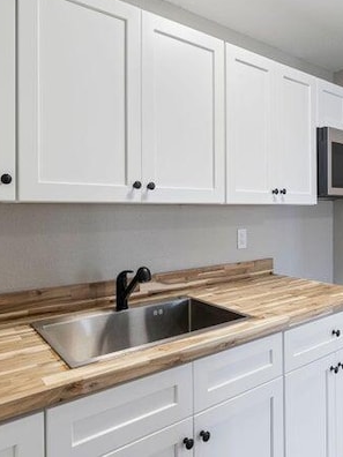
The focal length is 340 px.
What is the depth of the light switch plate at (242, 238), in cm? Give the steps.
Opposite edges: (241, 228), (241, 249)
Actual size ≈ 13.3 cm
Apparent size = 249 - 228 = 21 px
Distance = focal length * actual size / apparent size = 340 * 13.3 / 21 = 215.3 cm
